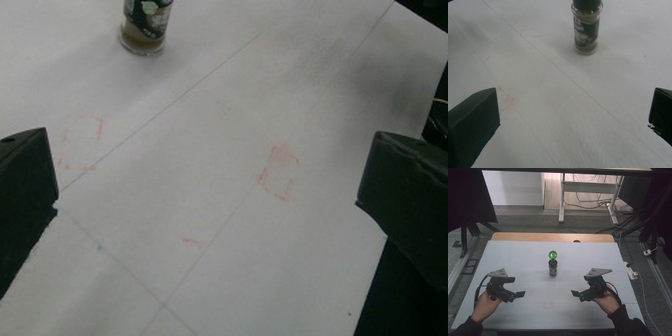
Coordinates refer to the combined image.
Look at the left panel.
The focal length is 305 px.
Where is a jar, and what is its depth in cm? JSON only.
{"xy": [143, 26], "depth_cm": 23.6}
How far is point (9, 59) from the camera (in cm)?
22.4
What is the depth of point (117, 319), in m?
0.163
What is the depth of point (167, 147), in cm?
22.5
